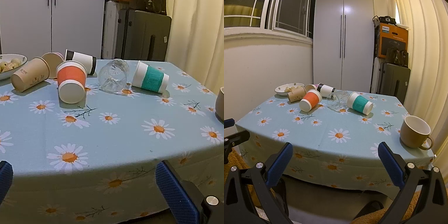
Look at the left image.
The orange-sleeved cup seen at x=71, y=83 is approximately 6.0 cm in width.
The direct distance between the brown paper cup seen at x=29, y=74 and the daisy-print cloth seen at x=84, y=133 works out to 21.2 cm.
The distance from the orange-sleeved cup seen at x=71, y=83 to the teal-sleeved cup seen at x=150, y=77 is 21.0 cm.
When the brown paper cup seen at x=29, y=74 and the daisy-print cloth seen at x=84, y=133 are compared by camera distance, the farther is the brown paper cup.
